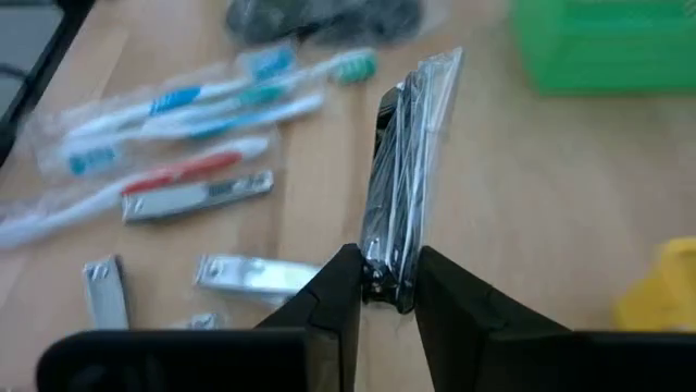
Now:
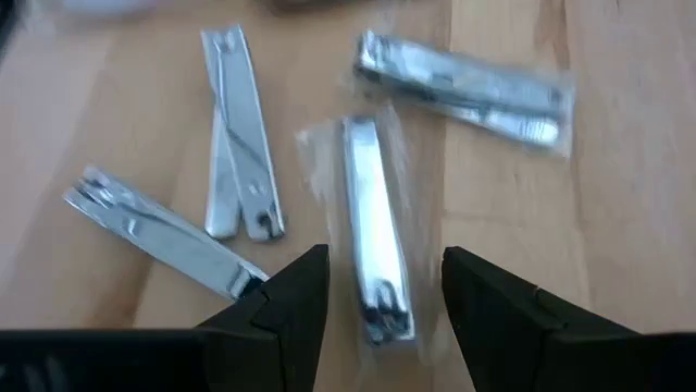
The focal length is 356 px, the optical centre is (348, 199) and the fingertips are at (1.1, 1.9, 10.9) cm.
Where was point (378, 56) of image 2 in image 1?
[214, 273]
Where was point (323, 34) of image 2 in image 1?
[183, 243]
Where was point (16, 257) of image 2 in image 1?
out of view
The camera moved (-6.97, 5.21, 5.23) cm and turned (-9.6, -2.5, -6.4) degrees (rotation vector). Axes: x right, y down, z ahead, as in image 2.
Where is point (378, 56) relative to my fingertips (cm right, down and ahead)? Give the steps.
Match in image 1: (214, 273)
Lens distortion: small
Corrected for the turn = (214, 273) rotated by (9.6, 2.5, 6.4) degrees = (230, 198)
Parallax in x = 230 - 378 = -148 px
Pixels from centre = 230 - 348 = -118 px
Depth = (focal length × move right - pixels from centre × move ahead) / parallax = (356 × (-6.97) - (-118) × 5.23) / (-148) = (-2481.32 - (-617.14)) / (-148) = -1864.18 / (-148) = 12.6 cm
Right of the camera = (x - centre x) × depth / focal length = (378 - 348) × 12.6 / 356 = 1.1 cm
Down from the camera = (y - centre y) × depth / focal length = (56 - 199) × 12.6 / 356 = -5.1 cm
Offset = (right, down, depth) - fingertips = (1.1, -5.1, 12.6) - (1.1, 1.9, 10.9) = (0.0, -7.0, 1.7) cm
Between the fingers? no
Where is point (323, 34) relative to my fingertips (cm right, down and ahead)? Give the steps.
Match in image 1: (183, 243)
Lens distortion: small
Corrected for the turn = (183, 243) rotated by (9.6, 2.5, 6.4) degrees = (201, 166)
Parallax in y = 166 - 34 = 132 px
Pixels from centre = 166 - 199 = -33 px
Depth = (focal length × move down - pixels from centre × move ahead) / parallax = (356 × 5.21 - (-33) × 5.23) / 132 = (1854.76 - (-172.59)) / 132 = 2027.35 / 132 = 15.4 cm
Right of the camera = (x - centre x) × depth / focal length = (323 - 348) × 15.4 / 356 = -1.1 cm
Down from the camera = (y - centre y) × depth / focal length = (34 - 199) × 15.4 / 356 = -7.1 cm
Offset = (right, down, depth) - fingertips = (-1.1, -7.1, 15.4) - (1.1, 1.9, 10.9) = (-2.2, -9.0, 4.5) cm
Between the fingers? no
